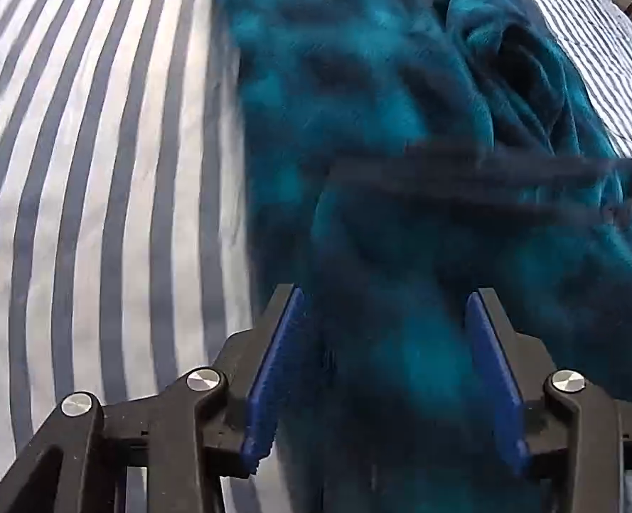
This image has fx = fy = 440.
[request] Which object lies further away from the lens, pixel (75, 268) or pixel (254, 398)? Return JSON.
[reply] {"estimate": "pixel (75, 268)"}
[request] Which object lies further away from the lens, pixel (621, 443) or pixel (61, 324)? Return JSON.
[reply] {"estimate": "pixel (61, 324)"}
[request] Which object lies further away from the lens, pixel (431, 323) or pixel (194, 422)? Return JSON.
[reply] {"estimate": "pixel (431, 323)"}
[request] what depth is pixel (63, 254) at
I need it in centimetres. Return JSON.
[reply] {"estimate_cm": 16.9}
